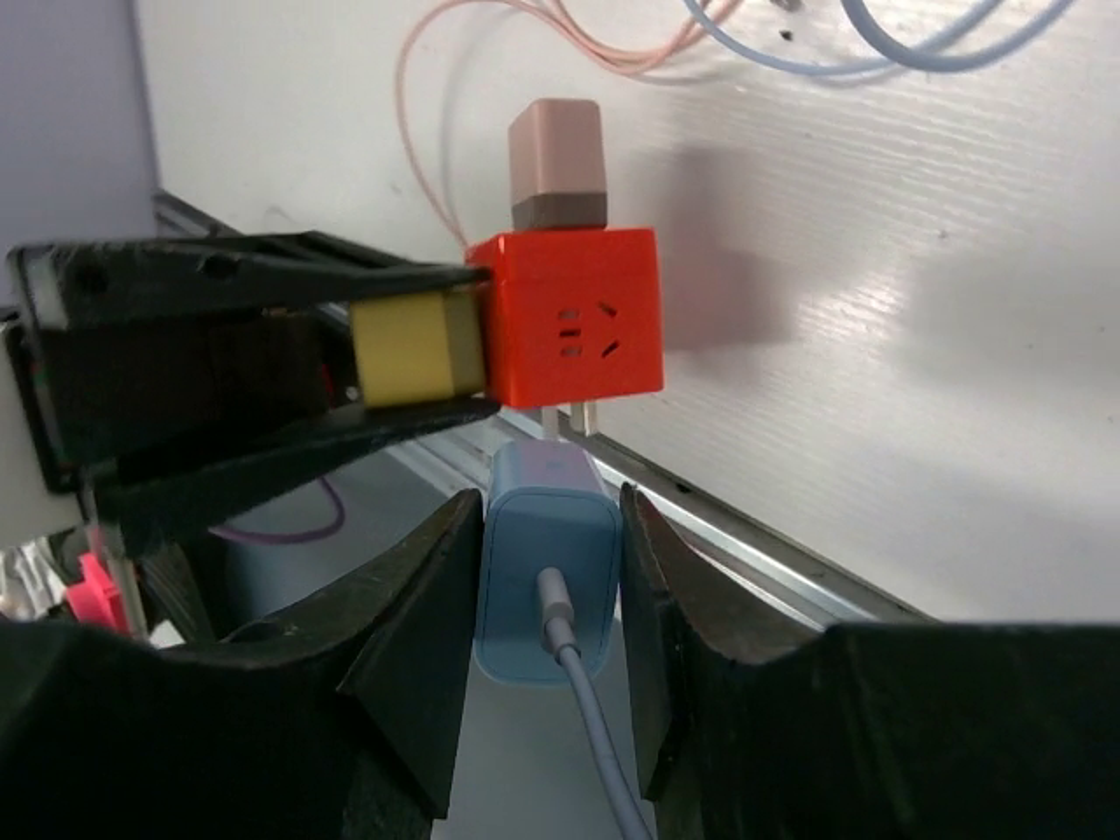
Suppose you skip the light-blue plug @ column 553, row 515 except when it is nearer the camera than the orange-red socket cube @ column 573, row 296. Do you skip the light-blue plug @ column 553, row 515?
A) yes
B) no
B) no
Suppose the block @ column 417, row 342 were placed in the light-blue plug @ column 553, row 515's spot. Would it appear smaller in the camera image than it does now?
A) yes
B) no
B) no
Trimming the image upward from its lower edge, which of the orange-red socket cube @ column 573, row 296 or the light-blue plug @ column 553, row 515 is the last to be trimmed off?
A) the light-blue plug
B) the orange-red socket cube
B) the orange-red socket cube
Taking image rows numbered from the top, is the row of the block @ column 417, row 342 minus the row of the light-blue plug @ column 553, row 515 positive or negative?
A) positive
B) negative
B) negative
